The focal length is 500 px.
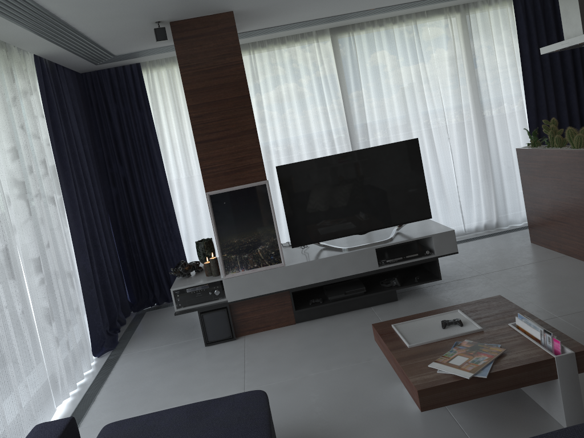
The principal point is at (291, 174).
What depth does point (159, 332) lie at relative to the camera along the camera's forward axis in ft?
15.0

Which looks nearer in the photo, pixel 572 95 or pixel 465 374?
pixel 465 374

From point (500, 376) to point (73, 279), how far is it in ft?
10.7

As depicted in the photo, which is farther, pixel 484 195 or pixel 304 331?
pixel 484 195

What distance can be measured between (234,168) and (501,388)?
8.06 ft

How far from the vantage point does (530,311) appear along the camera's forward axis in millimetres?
3514

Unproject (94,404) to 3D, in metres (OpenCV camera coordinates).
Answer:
(-1.33, 1.55, 3.40)

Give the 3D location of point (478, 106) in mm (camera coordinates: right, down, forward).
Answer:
(2088, -757, 5633)

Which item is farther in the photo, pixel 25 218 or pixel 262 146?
pixel 262 146

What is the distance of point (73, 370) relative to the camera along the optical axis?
3664 millimetres

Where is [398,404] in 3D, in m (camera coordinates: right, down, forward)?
(0.57, 1.24, 2.70)

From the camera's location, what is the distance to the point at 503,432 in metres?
2.32

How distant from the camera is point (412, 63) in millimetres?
5585

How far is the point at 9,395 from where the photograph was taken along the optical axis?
283 cm

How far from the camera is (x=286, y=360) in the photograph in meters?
3.50

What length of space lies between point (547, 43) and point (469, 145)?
1.41 metres

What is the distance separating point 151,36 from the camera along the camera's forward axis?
167 inches

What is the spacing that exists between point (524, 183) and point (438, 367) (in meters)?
3.19

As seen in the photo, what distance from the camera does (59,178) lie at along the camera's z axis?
414cm

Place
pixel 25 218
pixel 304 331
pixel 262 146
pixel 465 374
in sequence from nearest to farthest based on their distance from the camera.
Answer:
pixel 465 374 → pixel 25 218 → pixel 304 331 → pixel 262 146

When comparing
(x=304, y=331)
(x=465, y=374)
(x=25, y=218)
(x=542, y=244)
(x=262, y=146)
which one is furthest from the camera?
(x=262, y=146)

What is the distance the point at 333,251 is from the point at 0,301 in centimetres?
240

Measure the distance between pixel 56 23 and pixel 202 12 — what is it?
1.01 m
